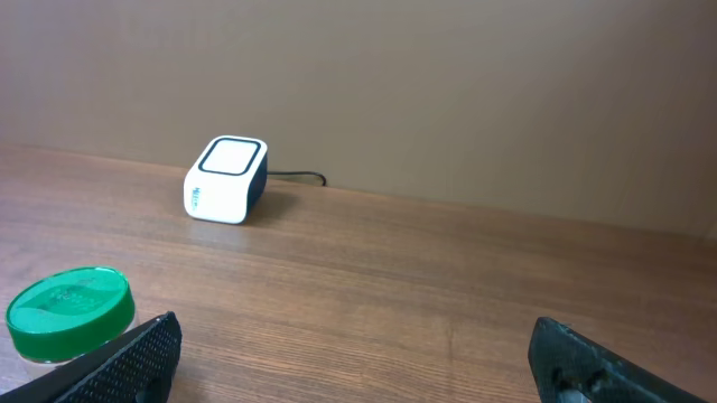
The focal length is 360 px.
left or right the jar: Left
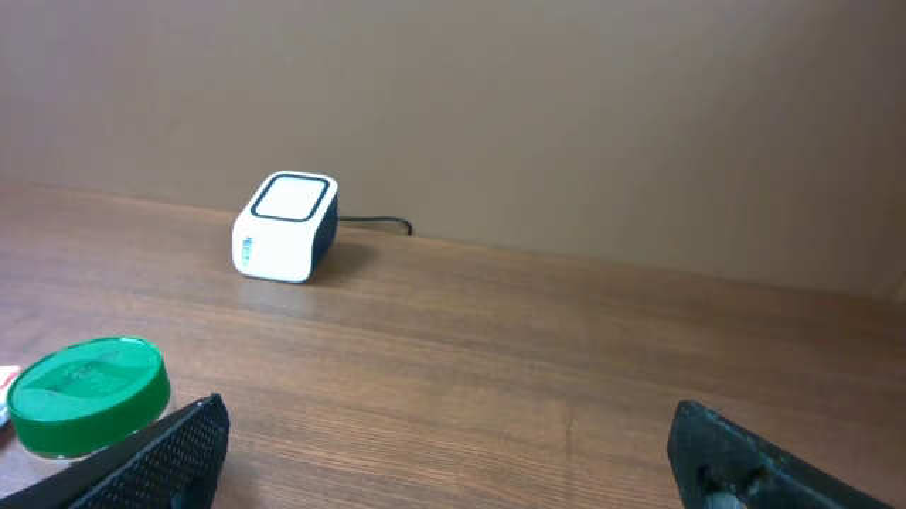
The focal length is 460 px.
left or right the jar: Left
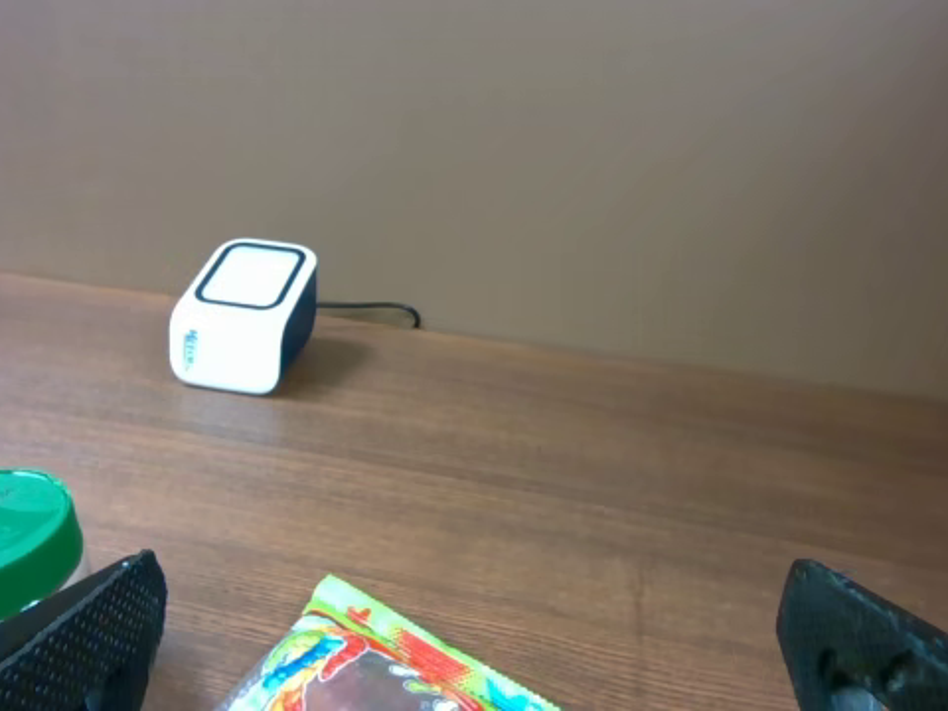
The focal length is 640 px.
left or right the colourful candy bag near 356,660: Left
